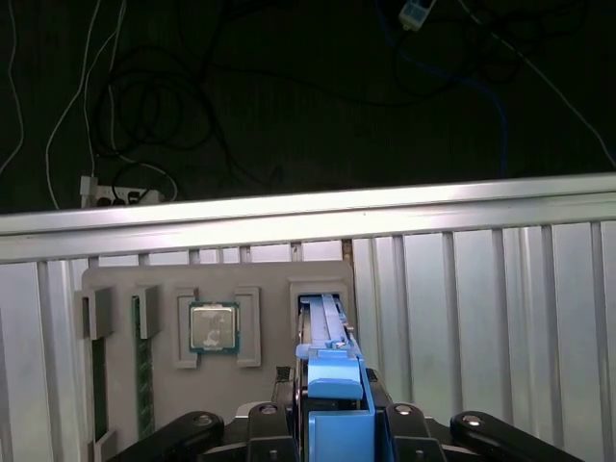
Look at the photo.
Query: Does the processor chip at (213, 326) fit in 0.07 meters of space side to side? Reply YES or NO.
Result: YES
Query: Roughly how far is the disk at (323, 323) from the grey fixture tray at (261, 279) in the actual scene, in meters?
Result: Approx. 0.111 meters
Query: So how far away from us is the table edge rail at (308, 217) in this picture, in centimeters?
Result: Approx. 30.0 centimeters
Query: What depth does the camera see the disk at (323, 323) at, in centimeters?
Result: Approx. 19.1 centimeters
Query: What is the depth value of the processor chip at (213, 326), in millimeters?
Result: Approx. 279 millimeters
